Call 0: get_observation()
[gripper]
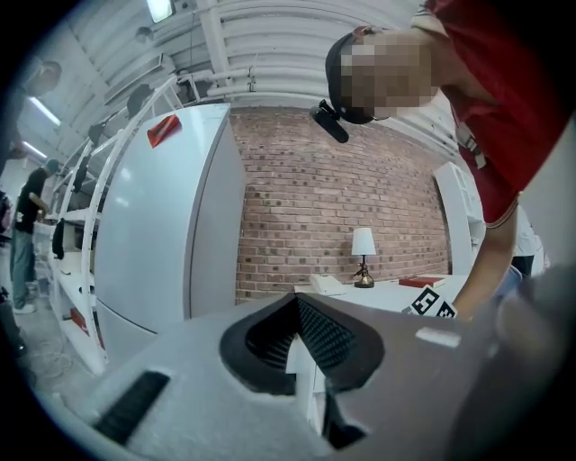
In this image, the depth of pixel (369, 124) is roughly 1276 millimetres.
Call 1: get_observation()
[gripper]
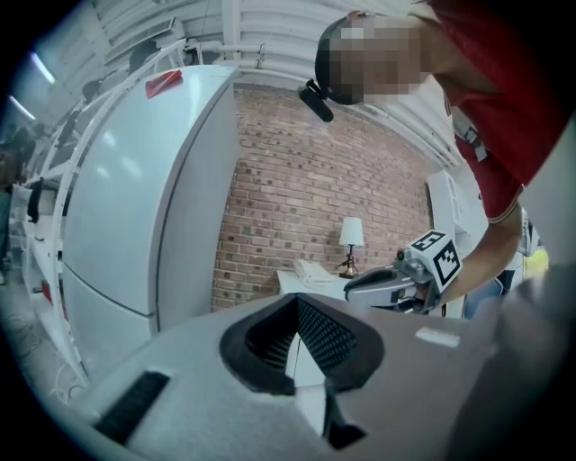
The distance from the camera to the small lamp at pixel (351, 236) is 805 millimetres.
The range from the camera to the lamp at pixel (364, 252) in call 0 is 785 millimetres.
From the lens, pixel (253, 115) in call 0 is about 1169 millimetres away.
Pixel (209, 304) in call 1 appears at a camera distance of 642 millimetres.
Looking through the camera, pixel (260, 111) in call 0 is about 1190 millimetres away.
